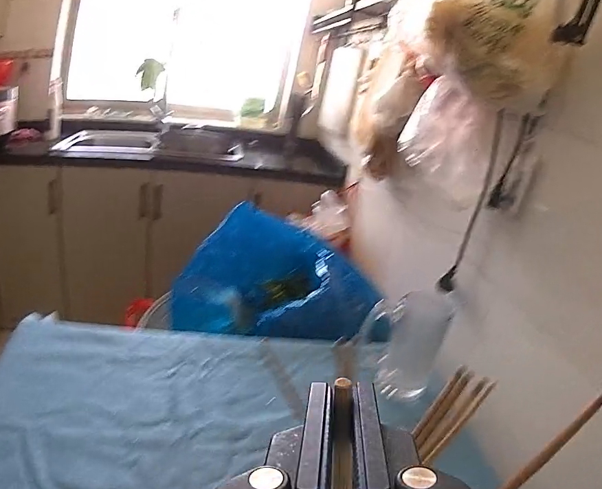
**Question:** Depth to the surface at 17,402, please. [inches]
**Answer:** 17.3 in

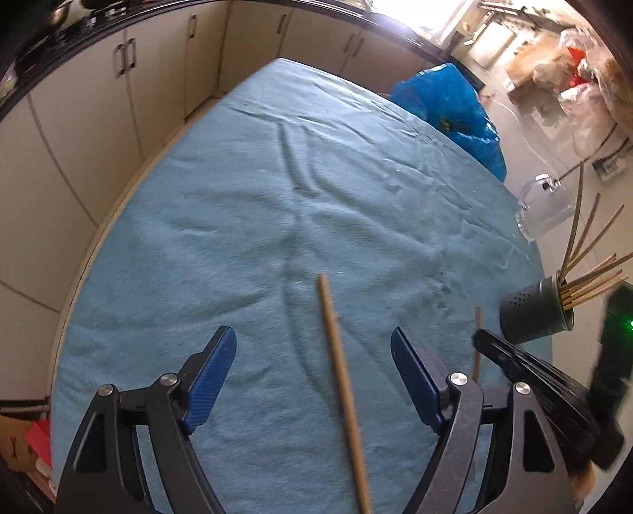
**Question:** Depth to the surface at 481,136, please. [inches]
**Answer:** 19.7 in

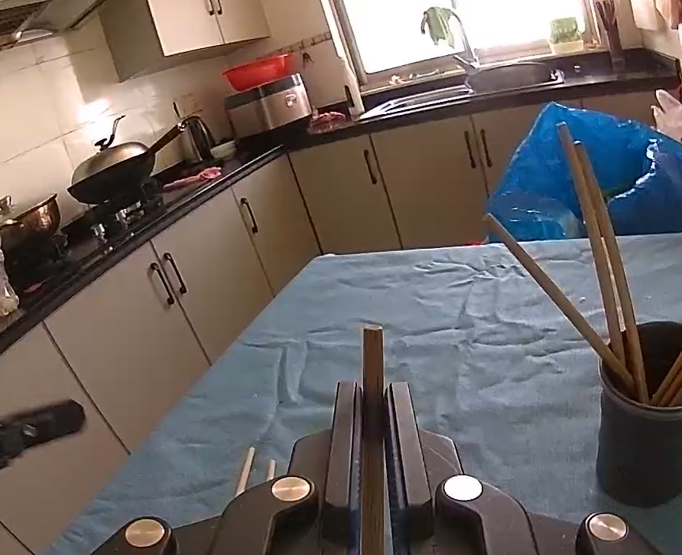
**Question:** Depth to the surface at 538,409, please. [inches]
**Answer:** 13.8 in

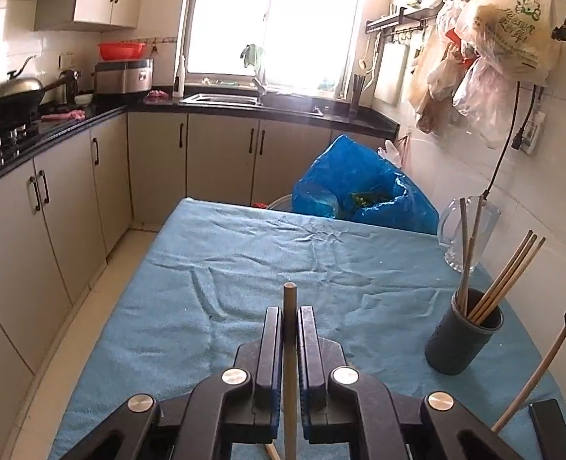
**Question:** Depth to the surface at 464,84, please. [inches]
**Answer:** 25.8 in

